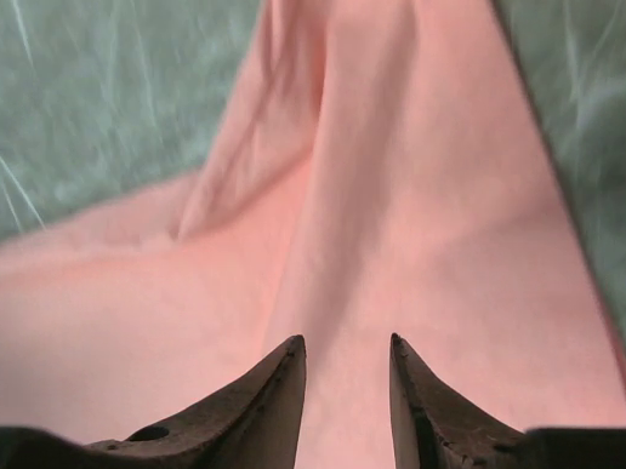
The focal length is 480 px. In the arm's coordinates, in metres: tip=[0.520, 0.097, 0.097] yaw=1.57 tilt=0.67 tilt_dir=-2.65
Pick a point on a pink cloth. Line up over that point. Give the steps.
Pink cloth: pixel (373, 196)
Where the gripper would land: (412, 282)
Offset right in the picture ≈ -0.019 m
Offset up in the picture ≈ 0.039 m
Picture right, in the arm's axes = (cos(yaw), sin(yaw)) = (cos(1.57), sin(1.57)) = (0.001, 1.000)
Picture up, in the arm's axes = (-sin(yaw), cos(yaw)) = (-1.000, 0.001)
Move = offset right · picture right + offset up · picture up = -0.019 · (0.001, 1.000) + 0.039 · (-1.000, 0.001) = (-0.039, -0.019) m
New position = tip + move = (0.520, 0.097) + (-0.039, -0.019) = (0.481, 0.078) m
Length of the move = √((-0.039)² + (-0.019)²) = 0.043 m
Already lined up (within 0.02 m)? 0.043 ≥ 0.02, so no
